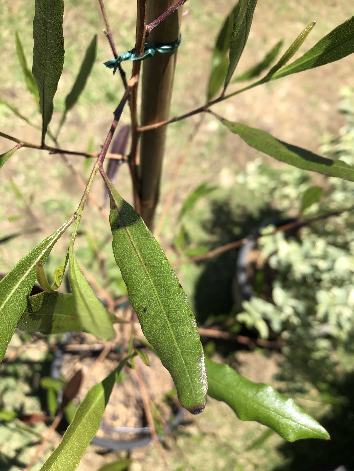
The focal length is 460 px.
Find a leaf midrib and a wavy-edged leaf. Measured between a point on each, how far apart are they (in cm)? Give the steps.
Leaf midrib: pixel (155, 294), depth ≈ 16.8 cm
Wavy-edged leaf: pixel (159, 301), depth ≈ 16.7 cm
Gap in the image plane ≈ 0.3 cm
Depth gap = 16.8 - 16.7 = 0.1 cm
Distance = sqrt(gap in the image plane^2 + depth gap^2) = sqrt(0.3^2 + 0.1^2) = 0.3 cm
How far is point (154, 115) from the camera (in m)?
0.216
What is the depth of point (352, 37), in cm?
17.4
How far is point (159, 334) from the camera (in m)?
0.165
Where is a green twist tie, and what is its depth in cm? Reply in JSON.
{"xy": [147, 53], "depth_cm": 17.7}
